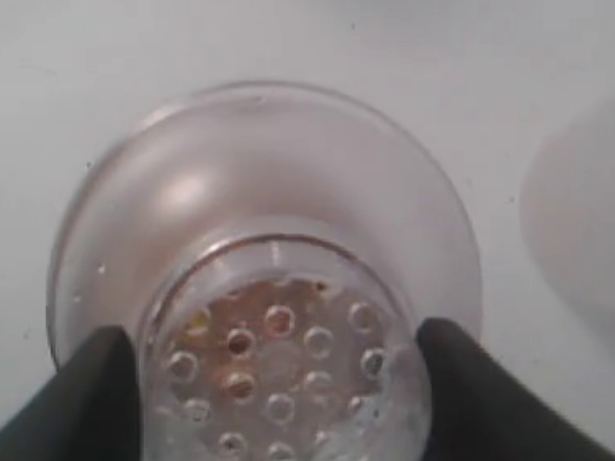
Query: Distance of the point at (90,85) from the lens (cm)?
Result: about 34.6 centimeters
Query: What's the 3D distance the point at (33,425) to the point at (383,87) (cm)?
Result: about 28.5 centimeters
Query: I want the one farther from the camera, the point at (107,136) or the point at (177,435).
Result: the point at (107,136)
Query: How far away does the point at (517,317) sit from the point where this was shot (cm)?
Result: about 34.4 centimeters
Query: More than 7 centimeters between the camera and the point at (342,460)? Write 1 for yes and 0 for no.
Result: 1
